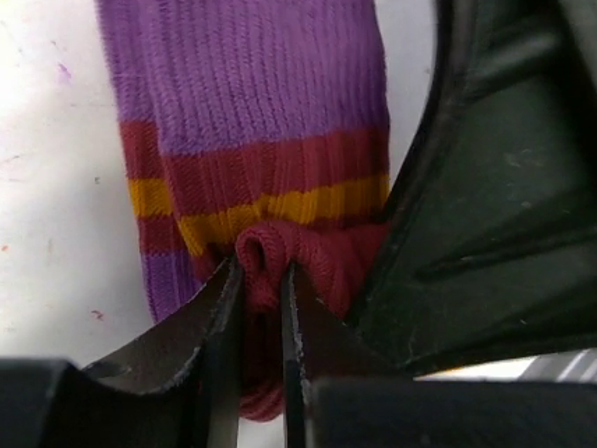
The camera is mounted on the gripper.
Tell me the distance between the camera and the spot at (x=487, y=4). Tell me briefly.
It's roughly 0.102 m from the lens.
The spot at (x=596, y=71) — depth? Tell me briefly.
About 0.098 m.
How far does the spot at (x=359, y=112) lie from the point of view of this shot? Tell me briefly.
Looks like 0.150 m.
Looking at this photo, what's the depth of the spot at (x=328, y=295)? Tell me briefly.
About 0.145 m from the camera.
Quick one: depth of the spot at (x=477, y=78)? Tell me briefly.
0.108 m or so.
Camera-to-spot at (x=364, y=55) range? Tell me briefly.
About 0.147 m from the camera.
